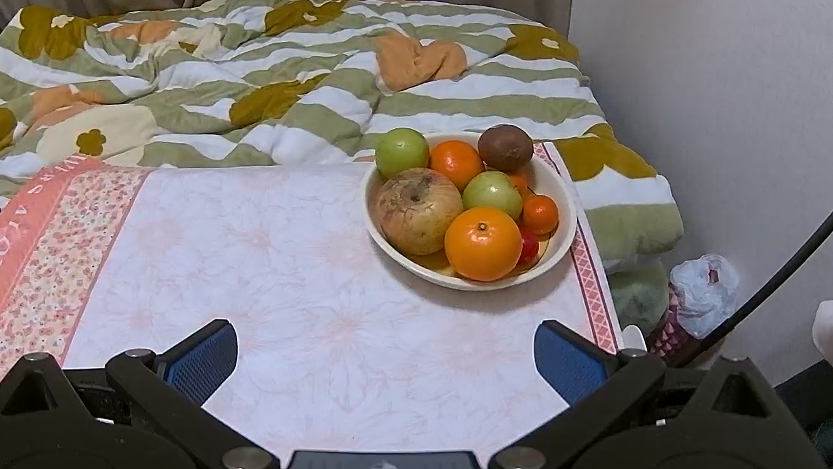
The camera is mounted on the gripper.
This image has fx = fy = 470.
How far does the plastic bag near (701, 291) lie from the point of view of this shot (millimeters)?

That's 690 mm.

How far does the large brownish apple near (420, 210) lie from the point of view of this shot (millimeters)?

That's 371 mm.

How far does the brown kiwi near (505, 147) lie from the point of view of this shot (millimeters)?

That's 423 mm.

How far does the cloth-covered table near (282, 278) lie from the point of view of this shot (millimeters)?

That's 399 mm.

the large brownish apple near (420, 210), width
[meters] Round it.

The large brownish apple near (420, 210): about 0.07 m.

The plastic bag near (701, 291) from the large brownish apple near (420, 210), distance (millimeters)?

The distance is about 646 mm.

